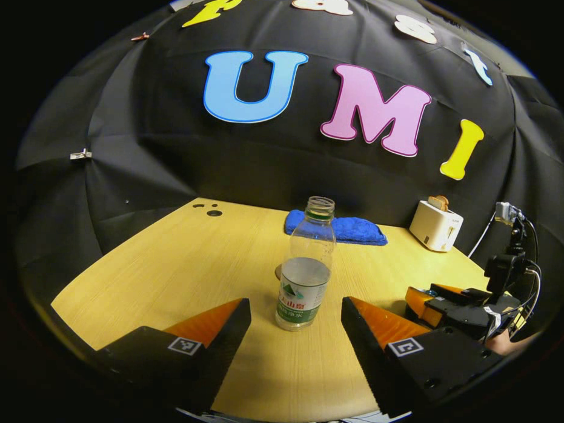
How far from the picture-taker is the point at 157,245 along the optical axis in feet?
1.341

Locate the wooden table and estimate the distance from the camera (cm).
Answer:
(171,276), 31.8 cm

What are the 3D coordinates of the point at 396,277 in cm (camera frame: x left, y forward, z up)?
(-27.5, 39.5, -18.4)

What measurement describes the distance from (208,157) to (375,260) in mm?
635

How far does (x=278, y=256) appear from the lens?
17.51 inches

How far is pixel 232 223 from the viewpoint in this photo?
1.908ft

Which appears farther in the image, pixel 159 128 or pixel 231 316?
pixel 159 128

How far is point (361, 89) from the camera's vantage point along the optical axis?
17.61 inches

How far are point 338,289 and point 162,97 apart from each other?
2.783 feet

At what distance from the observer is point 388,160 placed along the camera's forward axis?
56.6 centimetres

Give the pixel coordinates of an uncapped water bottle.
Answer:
(303, 276)

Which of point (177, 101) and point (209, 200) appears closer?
point (177, 101)

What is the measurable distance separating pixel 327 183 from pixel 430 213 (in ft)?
1.375

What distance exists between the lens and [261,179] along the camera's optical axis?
25.66 inches

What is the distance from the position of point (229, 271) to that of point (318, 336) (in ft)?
0.730

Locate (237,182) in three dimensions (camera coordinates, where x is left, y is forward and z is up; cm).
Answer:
(15.6, 66.7, 11.3)

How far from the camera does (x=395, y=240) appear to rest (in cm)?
60.2

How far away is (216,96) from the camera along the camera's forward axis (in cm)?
48.2
